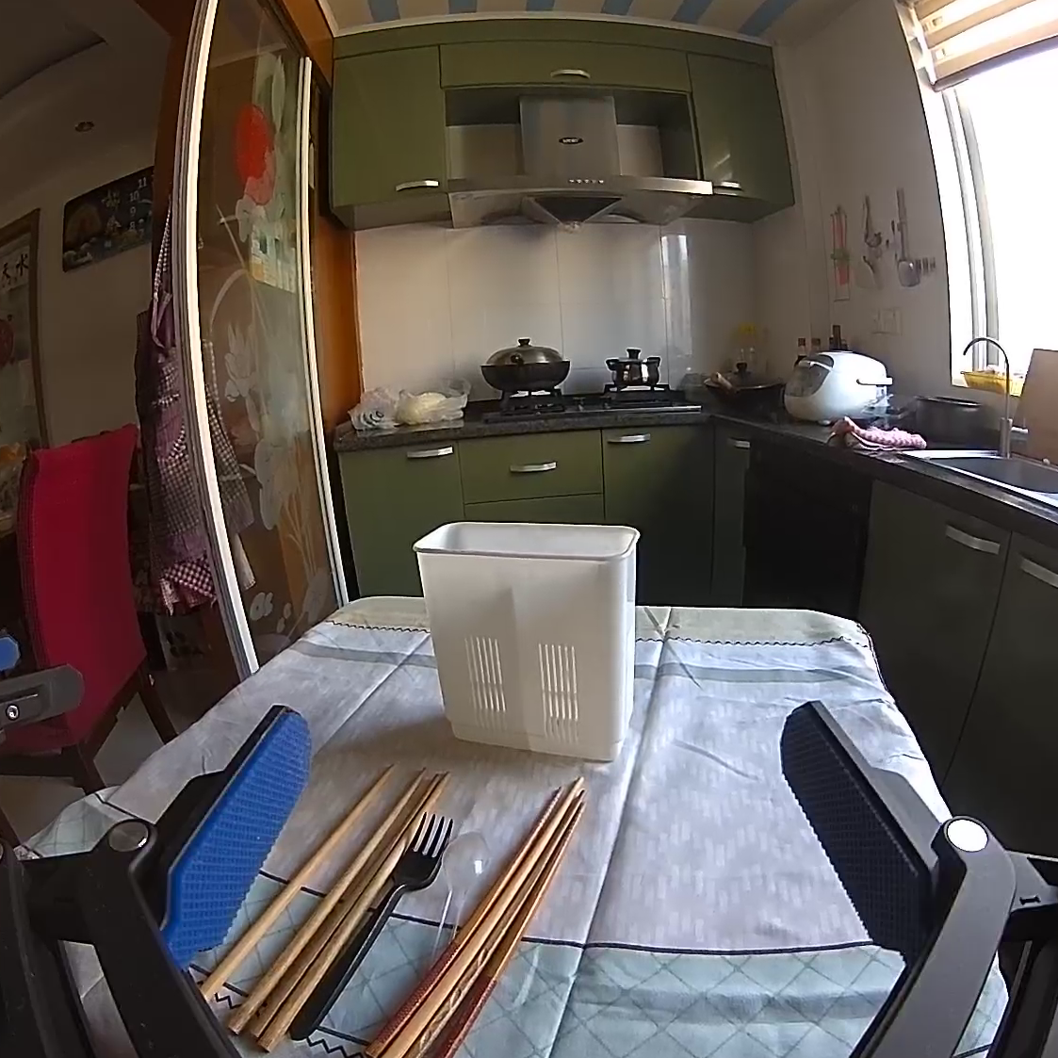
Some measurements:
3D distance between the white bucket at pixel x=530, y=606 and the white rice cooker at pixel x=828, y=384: 146.2 cm
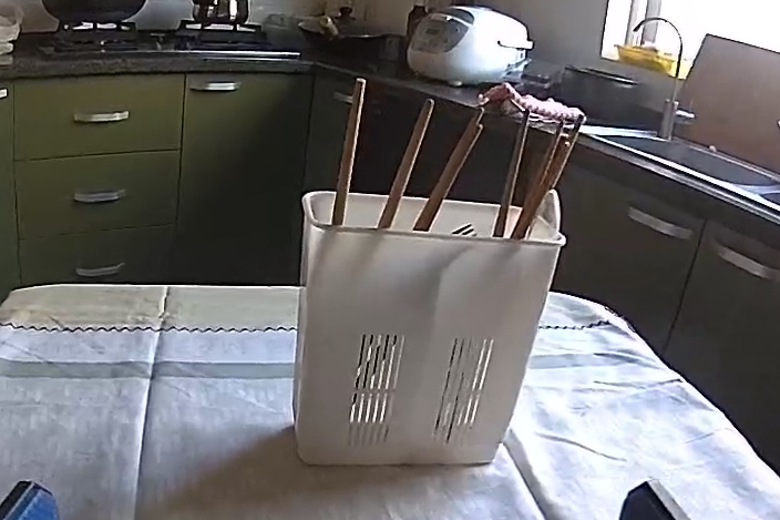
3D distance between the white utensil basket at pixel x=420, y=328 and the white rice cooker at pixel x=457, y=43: 145.8 cm
